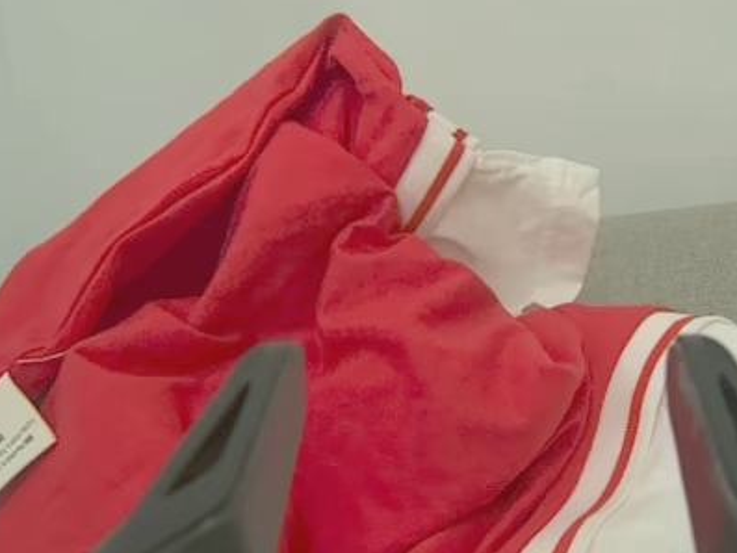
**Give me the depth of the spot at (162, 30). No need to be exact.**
659 mm

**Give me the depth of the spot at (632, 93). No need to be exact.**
602 mm

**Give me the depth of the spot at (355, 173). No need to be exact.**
283 mm

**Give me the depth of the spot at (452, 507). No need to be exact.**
238 mm

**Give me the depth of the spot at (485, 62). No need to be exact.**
617 mm

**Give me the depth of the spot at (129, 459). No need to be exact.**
241 mm

